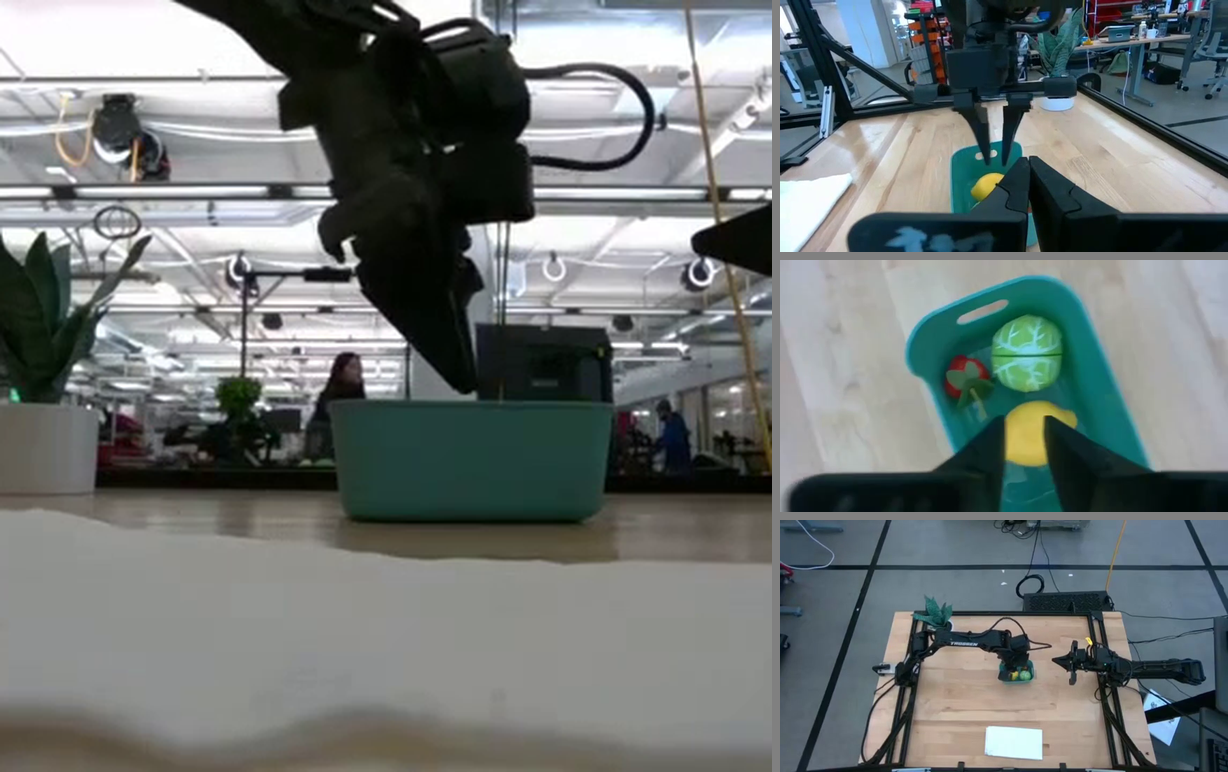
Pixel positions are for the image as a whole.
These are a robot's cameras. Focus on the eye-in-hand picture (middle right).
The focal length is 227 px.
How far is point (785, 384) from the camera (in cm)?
18.3
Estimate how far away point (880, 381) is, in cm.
18.3
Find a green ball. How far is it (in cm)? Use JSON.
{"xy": [1027, 354], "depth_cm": 14.3}
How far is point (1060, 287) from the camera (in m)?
0.132
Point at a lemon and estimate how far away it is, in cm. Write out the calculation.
Pixel: (1024, 432)
Edge pixels: (1041, 401), (1041, 467)
Size in the image = 467 - 401 = 66 px
Real size ≈ 4.1 cm
Depth = focal length × real size / size in the image = 227 × 4.1 / 66 = 14.1 cm
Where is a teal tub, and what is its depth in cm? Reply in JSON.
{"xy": [1098, 365], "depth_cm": 13.8}
